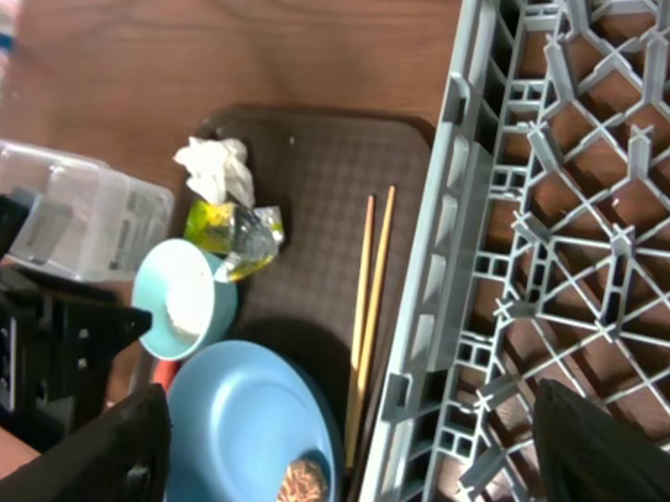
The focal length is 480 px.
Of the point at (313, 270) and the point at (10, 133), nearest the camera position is the point at (313, 270).
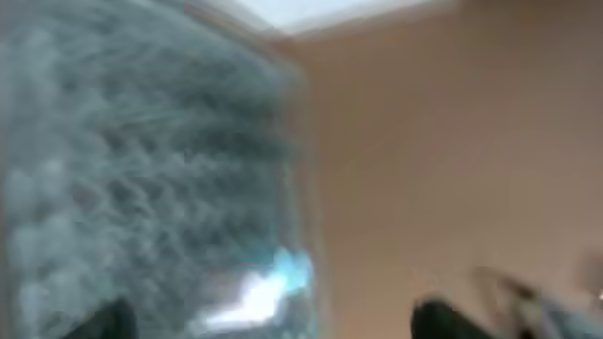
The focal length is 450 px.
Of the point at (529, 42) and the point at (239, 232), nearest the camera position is the point at (239, 232).
